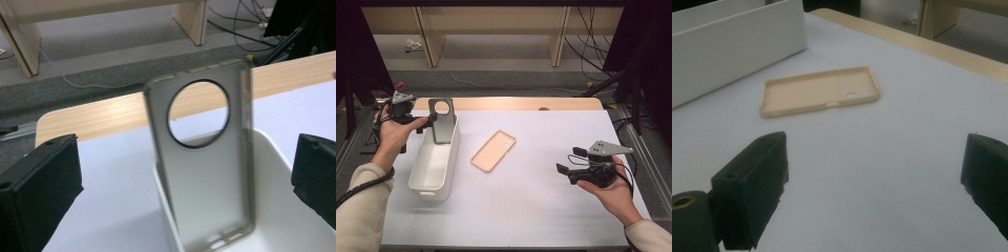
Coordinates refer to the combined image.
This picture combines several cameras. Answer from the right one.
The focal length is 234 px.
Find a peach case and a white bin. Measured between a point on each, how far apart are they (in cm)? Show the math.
Peach case: pixel (819, 91), depth ≈ 34.6 cm
White bin: pixel (717, 48), depth ≈ 33.4 cm
Gap across the image ≈ 15.8 cm
Depth gap = 34.6 - 33.4 = 1.2 cm
Straight-line distance = √(gap across the image² + depth gap²) = √(15.8² + 1.2²) = 15.8 cm
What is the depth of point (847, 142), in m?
0.274
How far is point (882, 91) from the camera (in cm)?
34.1
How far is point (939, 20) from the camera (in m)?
1.906
